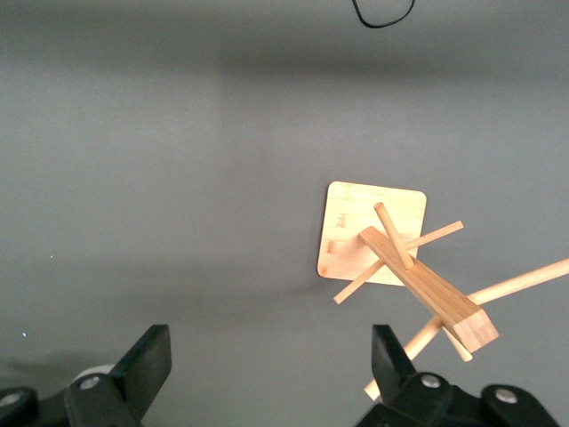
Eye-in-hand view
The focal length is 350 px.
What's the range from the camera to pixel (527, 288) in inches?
Approximately 23 inches.

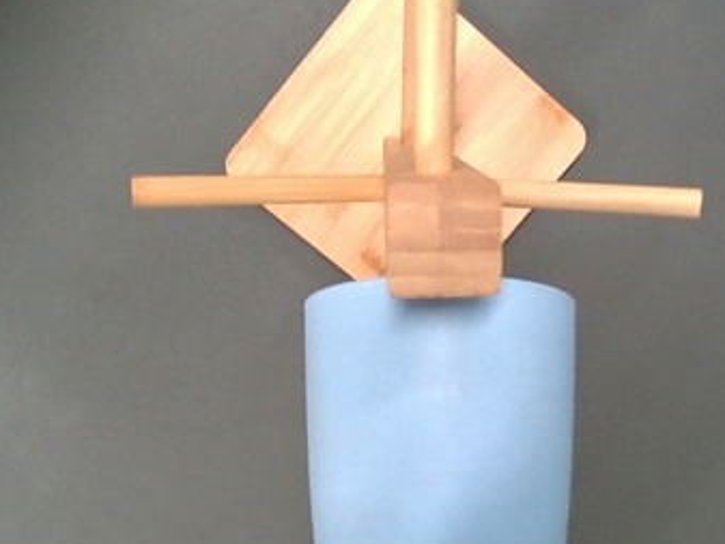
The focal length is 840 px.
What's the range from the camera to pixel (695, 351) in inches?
Approximately 21 inches.

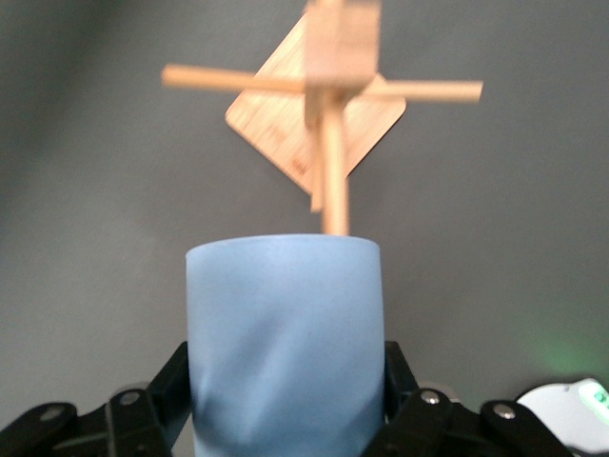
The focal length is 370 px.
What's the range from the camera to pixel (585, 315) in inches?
Approximately 20 inches.

